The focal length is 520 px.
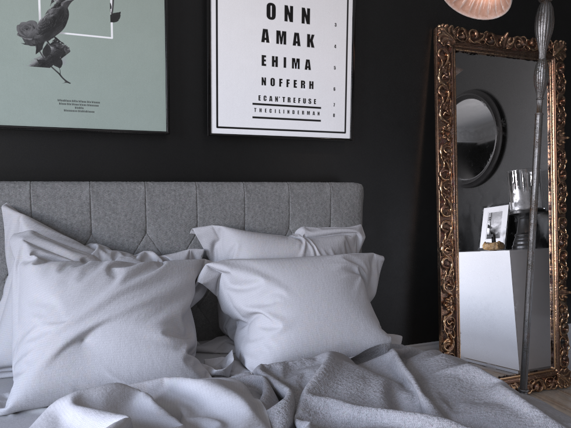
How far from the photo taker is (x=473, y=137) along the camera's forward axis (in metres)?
3.04

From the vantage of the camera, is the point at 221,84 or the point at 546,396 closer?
the point at 221,84

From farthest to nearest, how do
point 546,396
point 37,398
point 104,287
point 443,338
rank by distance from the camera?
1. point 546,396
2. point 443,338
3. point 104,287
4. point 37,398

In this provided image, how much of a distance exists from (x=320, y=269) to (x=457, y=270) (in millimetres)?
1206

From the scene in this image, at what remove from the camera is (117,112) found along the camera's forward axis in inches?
91.4

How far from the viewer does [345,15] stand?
2710 millimetres

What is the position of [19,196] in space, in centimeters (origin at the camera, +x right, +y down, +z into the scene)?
(-109, -7, 210)

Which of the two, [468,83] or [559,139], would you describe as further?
[559,139]

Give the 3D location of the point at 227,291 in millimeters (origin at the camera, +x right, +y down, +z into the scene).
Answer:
(-232, 310, 2058)

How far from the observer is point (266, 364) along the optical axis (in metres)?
1.70

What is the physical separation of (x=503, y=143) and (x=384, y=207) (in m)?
0.87

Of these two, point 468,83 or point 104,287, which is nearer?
point 104,287

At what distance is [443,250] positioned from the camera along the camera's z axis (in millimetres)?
2949

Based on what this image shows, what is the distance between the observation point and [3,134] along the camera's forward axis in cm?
220

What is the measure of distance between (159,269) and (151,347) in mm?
330

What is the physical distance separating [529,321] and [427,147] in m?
1.11

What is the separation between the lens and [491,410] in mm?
1410

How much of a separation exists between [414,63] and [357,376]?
1.99m

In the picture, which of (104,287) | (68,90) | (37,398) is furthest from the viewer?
(68,90)

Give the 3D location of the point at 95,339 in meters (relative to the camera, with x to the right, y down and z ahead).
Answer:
(-0.62, 0.41, 1.67)

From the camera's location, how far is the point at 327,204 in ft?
8.59

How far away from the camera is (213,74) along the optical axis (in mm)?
2473

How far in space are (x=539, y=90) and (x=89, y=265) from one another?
2.12 m
